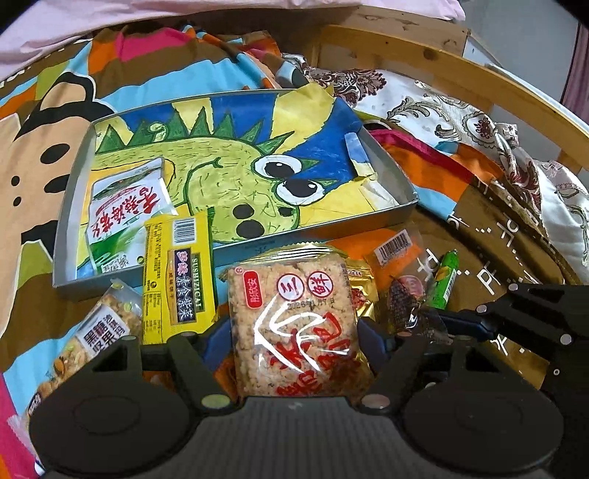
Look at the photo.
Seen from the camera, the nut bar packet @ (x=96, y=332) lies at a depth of 0.13 meters.
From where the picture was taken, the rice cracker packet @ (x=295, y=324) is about 0.14 meters away.
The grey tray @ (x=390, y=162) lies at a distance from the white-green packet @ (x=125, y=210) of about 0.28 meters.
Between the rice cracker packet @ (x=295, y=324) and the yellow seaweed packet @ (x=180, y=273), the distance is 0.08 meters.
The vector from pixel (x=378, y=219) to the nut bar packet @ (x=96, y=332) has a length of 0.25 meters.
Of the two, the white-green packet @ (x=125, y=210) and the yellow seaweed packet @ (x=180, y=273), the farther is the white-green packet.
